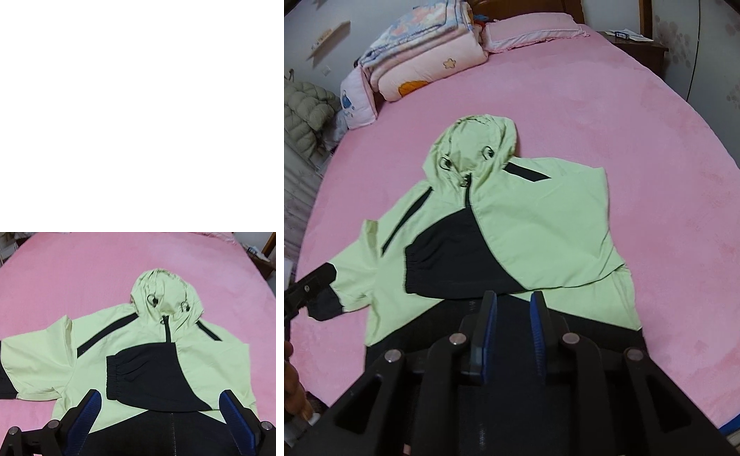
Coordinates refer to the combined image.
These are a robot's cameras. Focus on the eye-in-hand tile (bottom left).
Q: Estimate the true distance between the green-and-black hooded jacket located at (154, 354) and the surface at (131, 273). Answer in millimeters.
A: 376 mm.
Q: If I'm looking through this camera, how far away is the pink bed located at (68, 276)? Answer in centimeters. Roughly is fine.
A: 57 cm.
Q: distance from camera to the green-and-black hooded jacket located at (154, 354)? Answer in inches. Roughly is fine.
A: 16 in.
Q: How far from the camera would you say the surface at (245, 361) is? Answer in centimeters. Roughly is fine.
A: 42 cm.
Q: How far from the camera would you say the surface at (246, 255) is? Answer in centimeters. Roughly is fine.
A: 96 cm.
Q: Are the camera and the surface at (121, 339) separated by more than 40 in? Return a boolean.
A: False
